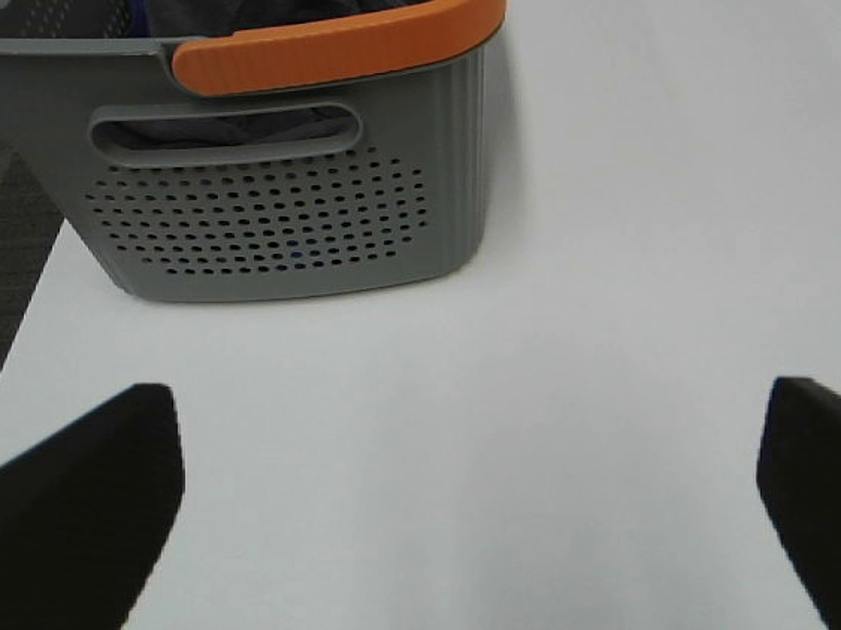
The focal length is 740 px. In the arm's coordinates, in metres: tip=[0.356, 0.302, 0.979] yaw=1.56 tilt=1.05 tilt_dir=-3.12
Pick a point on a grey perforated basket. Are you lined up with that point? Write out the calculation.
Grey perforated basket: at (281, 212)
Where the gripper would land, going straight down: below the picture
Offset right in the picture ~ -0.101 m
Offset up in the picture ~ 0.199 m
Picture right, in the arm's axes = (cos(yaw), sin(yaw)) = (cos(1.56), sin(1.56)) = (0.011, 1.000)
Picture up, in the arm's axes = (-sin(yaw), cos(yaw)) = (-1.000, 0.011)
Move = offset right * picture right + offset up * picture up = -0.101 * (0.011, 1.000) + 0.199 * (-1.000, 0.011) = (-0.200, -0.099) m
Goal = tip + move = (0.356, 0.302) + (-0.200, -0.099) = (0.156, 0.203) m
Length of the move = sqrt((-0.200)**2 + (-0.099)**2) = 0.223 m
Lined up (within 0.02 m)? 0.223 >= 0.02, so no
